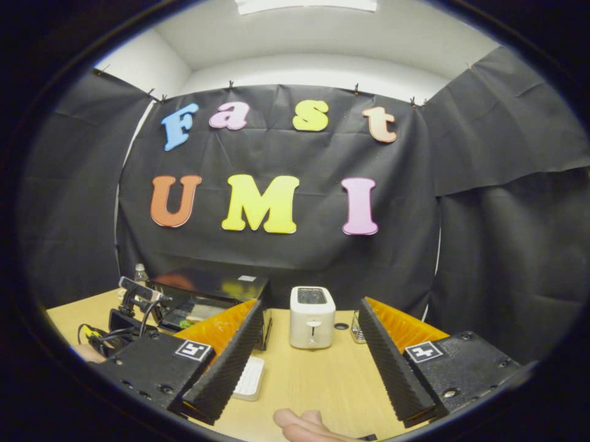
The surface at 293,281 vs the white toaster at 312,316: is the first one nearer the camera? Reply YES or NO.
NO
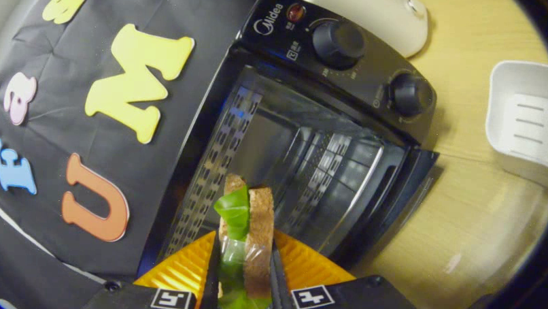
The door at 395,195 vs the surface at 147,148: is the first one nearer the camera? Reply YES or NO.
YES
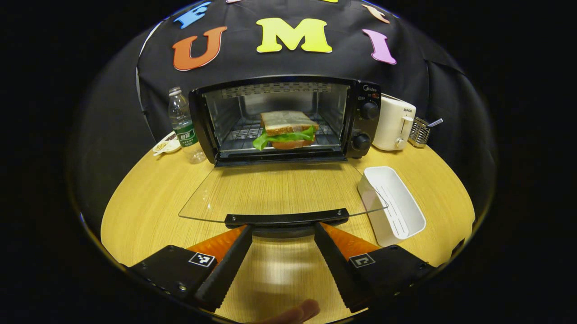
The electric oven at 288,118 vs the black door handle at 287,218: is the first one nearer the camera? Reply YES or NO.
NO
